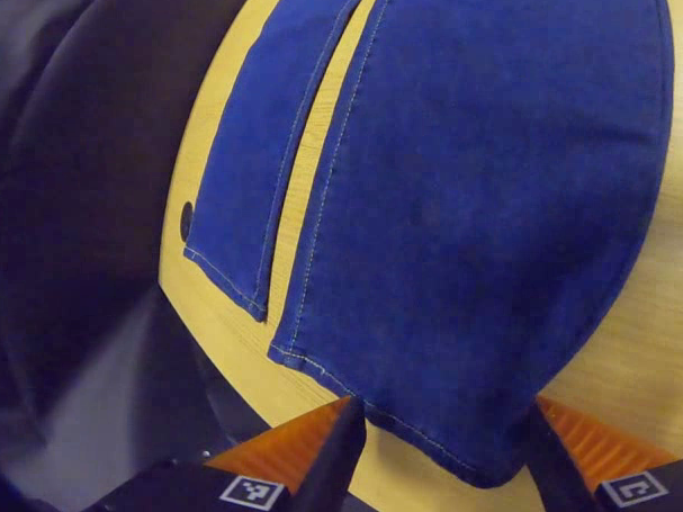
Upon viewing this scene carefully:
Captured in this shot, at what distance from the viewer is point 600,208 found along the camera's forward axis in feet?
0.343

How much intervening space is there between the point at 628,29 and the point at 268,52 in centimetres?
31.9

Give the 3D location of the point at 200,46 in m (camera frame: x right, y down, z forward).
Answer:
(-0.254, -0.361, 0.456)

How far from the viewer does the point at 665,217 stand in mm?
88

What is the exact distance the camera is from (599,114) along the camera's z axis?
0.101m

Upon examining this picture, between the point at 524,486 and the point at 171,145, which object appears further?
the point at 171,145

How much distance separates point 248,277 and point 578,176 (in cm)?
25.0

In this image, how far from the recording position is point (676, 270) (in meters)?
0.085

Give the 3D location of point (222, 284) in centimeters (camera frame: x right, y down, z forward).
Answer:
(-11.4, 3.0, 32.9)

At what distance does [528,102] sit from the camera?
0.409 ft

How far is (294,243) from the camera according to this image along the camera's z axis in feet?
0.809

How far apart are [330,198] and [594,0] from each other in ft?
0.626

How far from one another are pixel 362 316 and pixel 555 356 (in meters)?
0.103

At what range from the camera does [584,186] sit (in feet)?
0.355

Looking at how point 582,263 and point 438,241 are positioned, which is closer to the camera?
point 582,263

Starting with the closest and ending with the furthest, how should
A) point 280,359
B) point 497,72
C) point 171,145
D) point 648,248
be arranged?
1. point 648,248
2. point 497,72
3. point 280,359
4. point 171,145

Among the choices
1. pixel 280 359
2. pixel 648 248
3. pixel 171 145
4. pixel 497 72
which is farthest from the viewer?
pixel 171 145

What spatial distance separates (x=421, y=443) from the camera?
0.161 m

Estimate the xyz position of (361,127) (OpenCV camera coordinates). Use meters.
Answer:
(0.009, -0.084, 0.198)

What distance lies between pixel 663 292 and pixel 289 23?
1.254ft

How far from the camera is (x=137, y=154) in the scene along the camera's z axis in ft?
1.542

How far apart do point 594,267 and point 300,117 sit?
0.735 feet

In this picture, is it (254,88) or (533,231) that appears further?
(254,88)
